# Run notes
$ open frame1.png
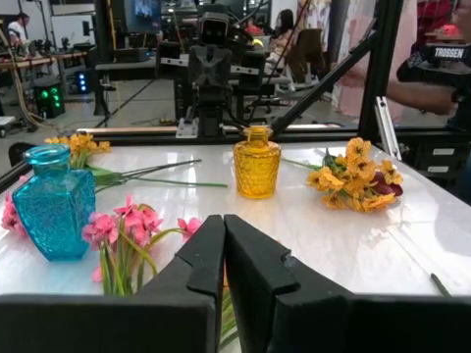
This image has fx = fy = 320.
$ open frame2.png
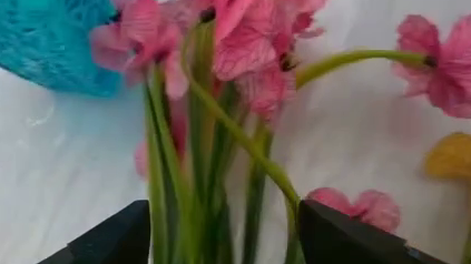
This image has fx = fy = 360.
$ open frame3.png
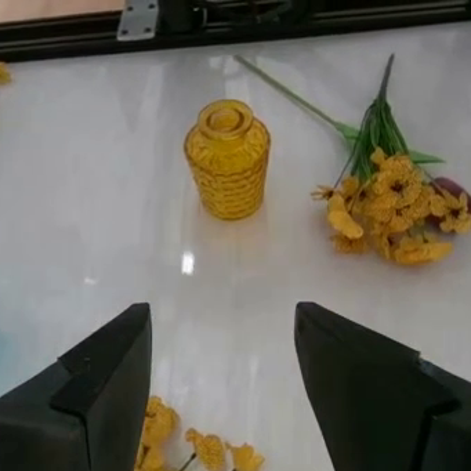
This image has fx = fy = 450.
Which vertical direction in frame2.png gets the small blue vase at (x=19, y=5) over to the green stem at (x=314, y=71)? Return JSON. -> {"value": "down"}
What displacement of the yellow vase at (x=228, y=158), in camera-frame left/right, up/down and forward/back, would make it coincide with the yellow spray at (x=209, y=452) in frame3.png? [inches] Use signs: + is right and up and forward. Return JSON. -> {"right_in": -0.7, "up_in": -8.3, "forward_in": -2.1}
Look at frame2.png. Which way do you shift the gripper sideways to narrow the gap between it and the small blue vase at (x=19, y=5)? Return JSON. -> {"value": "left"}
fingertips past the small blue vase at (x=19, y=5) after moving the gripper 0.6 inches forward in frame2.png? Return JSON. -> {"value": false}
